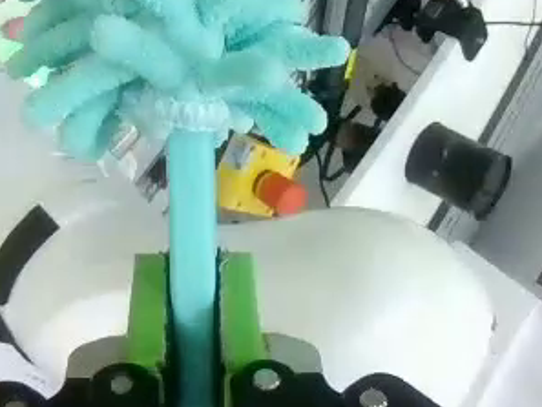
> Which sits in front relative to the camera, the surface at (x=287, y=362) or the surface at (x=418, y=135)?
The closer one is the surface at (x=287, y=362).
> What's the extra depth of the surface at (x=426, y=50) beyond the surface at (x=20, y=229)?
About 413 mm.
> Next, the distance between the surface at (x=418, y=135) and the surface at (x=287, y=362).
approx 670 mm
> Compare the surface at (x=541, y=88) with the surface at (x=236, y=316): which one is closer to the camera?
The surface at (x=236, y=316) sits closer.
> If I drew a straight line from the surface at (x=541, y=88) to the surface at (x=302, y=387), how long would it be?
That's roughly 946 mm.
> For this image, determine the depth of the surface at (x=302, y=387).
About 115 mm from the camera.
